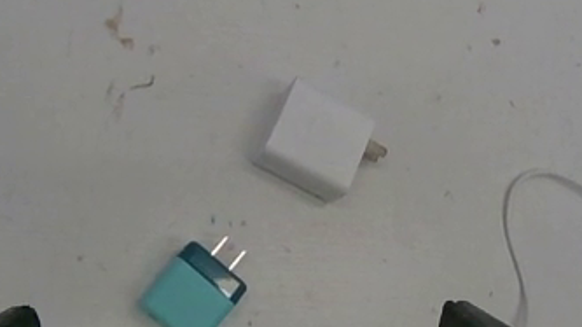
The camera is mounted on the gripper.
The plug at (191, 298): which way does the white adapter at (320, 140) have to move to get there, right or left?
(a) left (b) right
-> (a) left
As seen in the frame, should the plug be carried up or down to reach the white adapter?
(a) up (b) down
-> (a) up
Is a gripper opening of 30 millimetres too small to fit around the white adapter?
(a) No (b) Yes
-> (b) Yes
